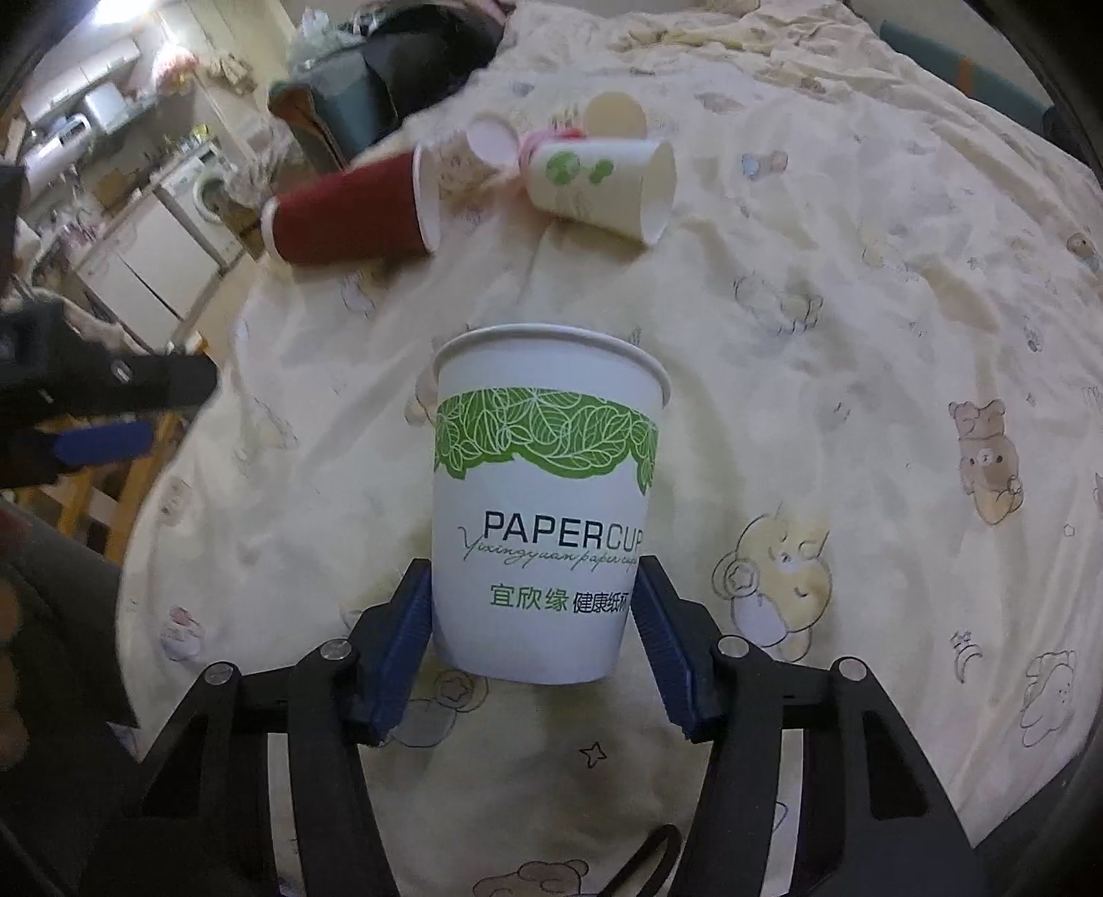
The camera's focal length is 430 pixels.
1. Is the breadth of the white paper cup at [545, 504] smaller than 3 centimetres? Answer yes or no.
No
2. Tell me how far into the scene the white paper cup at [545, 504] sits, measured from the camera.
In this image, the depth of the white paper cup at [545, 504] is roughly 9.2 centimetres.
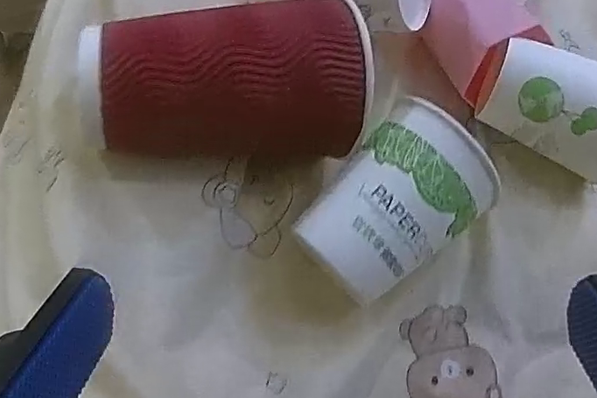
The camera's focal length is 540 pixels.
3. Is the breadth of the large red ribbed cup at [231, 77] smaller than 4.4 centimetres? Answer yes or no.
No
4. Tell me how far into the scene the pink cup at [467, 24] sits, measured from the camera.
In this image, the depth of the pink cup at [467, 24] is roughly 29.7 centimetres.
